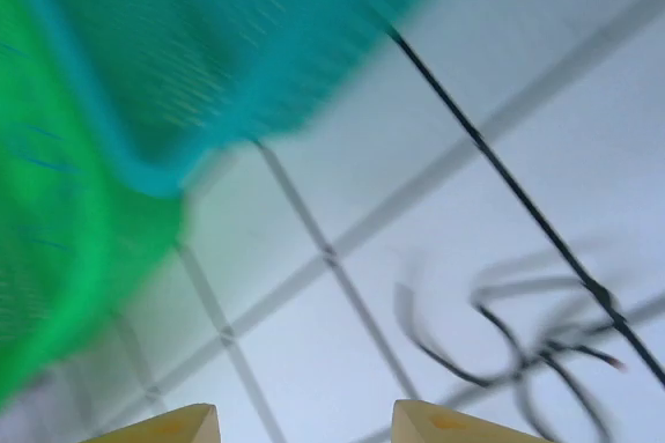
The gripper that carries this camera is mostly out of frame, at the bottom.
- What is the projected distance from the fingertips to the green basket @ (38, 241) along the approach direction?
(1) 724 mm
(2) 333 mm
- 2
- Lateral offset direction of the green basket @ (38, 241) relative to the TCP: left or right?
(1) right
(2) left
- 2
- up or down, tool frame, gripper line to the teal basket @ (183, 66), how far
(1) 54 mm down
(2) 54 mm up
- 2
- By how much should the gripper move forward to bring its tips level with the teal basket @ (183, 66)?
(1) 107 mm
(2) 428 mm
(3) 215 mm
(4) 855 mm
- 3
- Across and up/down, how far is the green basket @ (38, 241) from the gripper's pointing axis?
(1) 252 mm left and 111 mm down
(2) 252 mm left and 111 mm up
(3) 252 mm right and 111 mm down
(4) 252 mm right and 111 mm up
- 1
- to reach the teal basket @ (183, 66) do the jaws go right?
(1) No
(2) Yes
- 1
